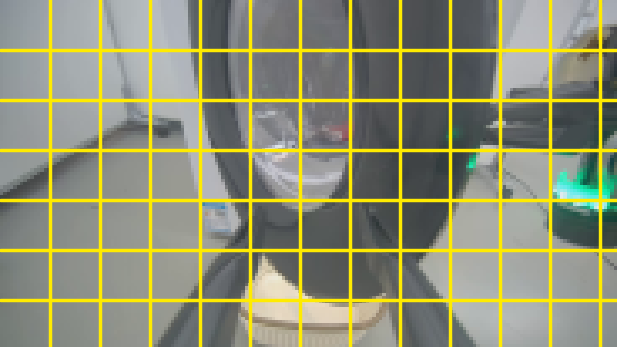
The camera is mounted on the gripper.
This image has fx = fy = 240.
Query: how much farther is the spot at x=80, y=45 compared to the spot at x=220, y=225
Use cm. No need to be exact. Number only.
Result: 17
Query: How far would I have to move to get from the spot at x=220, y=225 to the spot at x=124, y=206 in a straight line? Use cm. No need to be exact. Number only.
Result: 30
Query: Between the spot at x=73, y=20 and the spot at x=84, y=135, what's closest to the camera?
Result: spot at x=73, y=20
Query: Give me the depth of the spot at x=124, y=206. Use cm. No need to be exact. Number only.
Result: 63
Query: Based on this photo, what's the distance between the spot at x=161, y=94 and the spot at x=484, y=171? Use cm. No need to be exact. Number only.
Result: 147
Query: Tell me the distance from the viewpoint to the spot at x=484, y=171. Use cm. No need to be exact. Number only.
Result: 108
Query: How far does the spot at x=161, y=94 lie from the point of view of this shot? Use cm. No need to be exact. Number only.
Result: 98
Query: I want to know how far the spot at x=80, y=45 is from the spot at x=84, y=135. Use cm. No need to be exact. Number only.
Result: 30
